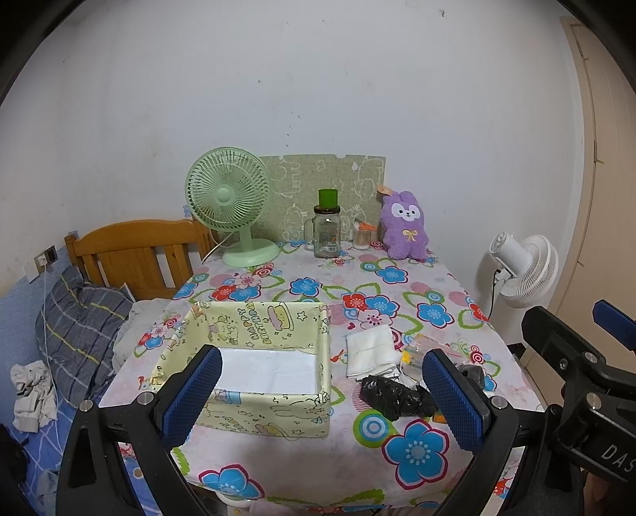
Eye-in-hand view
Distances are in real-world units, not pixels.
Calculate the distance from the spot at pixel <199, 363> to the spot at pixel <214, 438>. approximately 9.3 in
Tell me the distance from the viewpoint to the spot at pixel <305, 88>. approximately 22.5 in
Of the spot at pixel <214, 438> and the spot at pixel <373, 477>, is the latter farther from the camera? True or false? false
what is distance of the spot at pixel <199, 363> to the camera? approximately 3.5 in
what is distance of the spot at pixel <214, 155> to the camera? approximately 18.6 in
